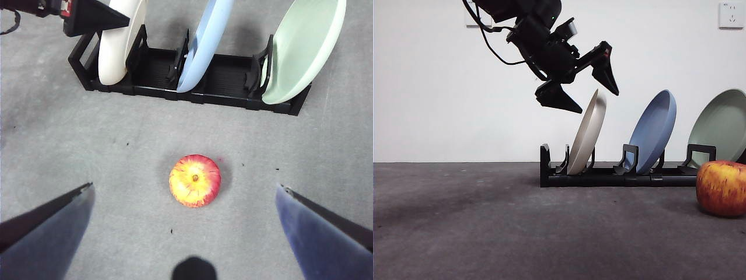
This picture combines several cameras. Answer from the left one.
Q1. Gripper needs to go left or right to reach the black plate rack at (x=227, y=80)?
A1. right

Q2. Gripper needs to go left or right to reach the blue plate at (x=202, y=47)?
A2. right

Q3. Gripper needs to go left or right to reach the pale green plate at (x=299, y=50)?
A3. right

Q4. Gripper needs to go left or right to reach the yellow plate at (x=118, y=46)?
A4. left

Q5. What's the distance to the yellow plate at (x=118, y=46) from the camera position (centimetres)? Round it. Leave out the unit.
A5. 38

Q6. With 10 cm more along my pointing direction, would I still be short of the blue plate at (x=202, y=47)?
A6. Yes

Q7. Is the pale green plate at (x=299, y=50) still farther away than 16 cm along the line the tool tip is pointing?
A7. Yes

